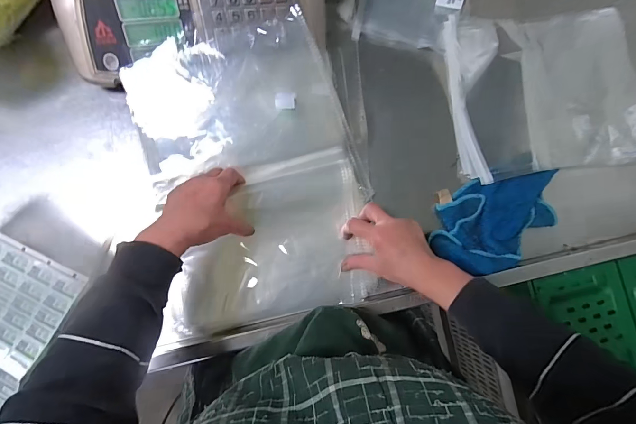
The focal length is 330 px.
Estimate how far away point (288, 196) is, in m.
0.421
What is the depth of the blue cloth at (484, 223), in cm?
49.5
